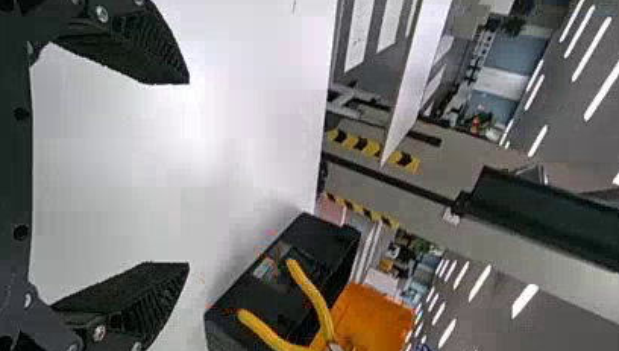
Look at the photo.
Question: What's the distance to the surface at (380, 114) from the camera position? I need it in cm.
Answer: 295.3

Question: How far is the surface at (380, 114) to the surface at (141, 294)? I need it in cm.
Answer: 293.0

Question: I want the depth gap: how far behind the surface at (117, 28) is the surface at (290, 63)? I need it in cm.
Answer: 34.8

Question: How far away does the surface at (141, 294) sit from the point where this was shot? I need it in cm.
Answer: 18.0

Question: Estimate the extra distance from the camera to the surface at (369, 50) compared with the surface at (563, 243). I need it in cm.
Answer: 143.8

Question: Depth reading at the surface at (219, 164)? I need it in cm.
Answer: 44.6

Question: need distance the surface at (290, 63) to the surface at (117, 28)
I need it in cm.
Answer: 36.9

